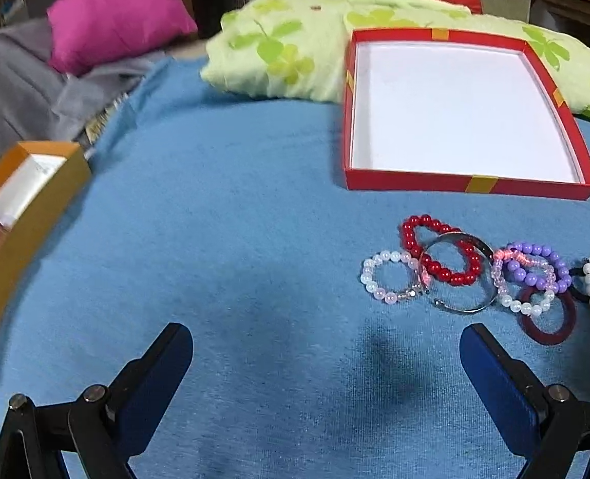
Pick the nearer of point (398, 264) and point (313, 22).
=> point (398, 264)
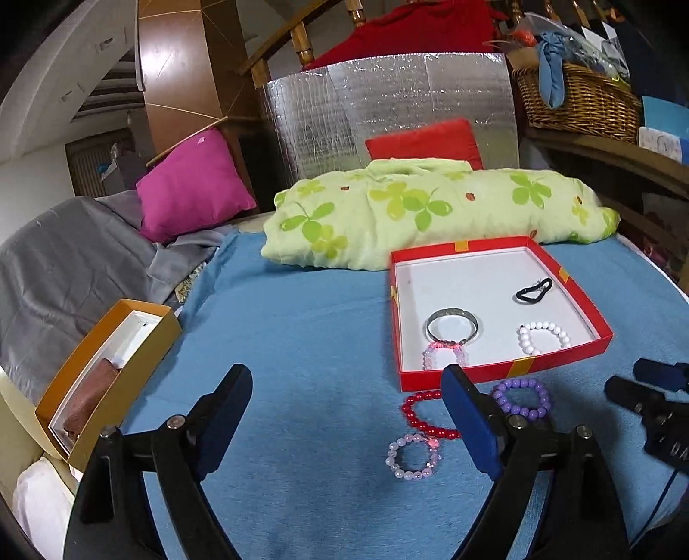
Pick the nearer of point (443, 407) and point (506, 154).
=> point (443, 407)
